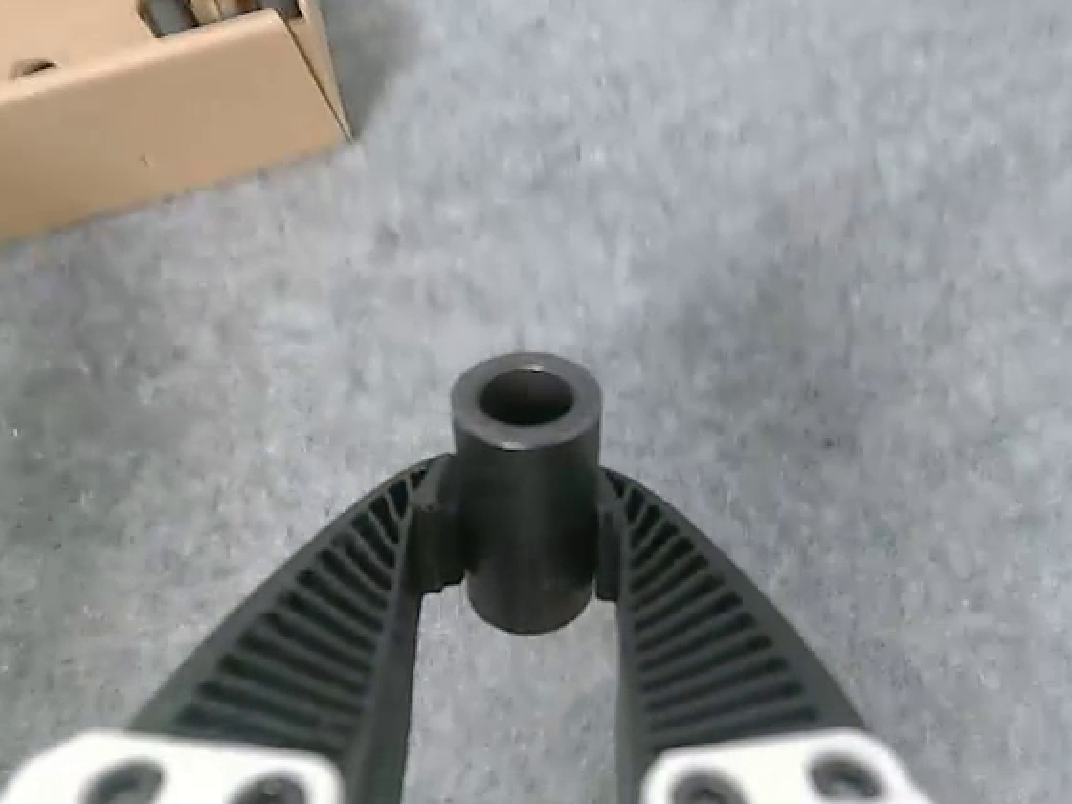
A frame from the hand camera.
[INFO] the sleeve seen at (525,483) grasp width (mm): 23
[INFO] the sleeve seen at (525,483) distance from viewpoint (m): 0.113
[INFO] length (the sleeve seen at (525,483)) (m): 0.042
